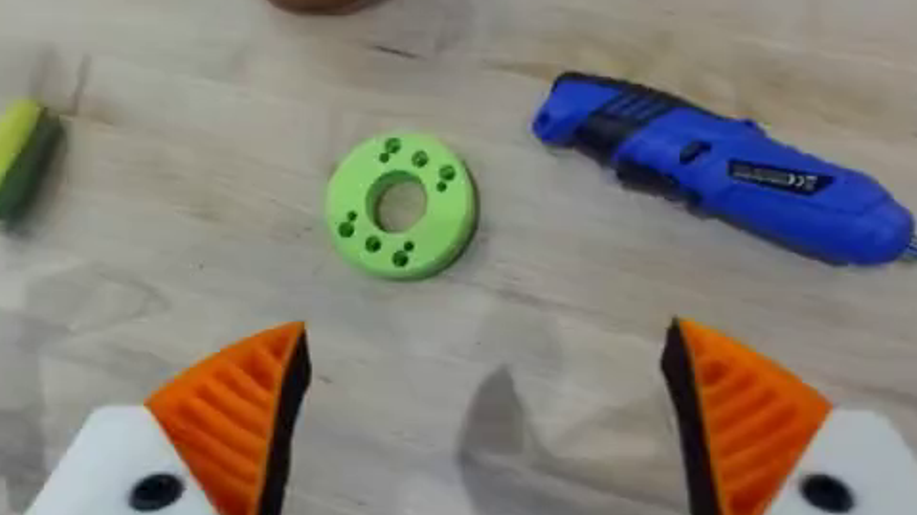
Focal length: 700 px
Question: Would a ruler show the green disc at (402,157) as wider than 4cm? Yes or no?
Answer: yes

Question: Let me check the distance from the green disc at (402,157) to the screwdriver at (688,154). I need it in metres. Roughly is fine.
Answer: My estimate is 0.16m.

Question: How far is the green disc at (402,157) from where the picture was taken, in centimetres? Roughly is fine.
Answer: About 42cm.

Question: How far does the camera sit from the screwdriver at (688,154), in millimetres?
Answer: Estimated at 372mm.

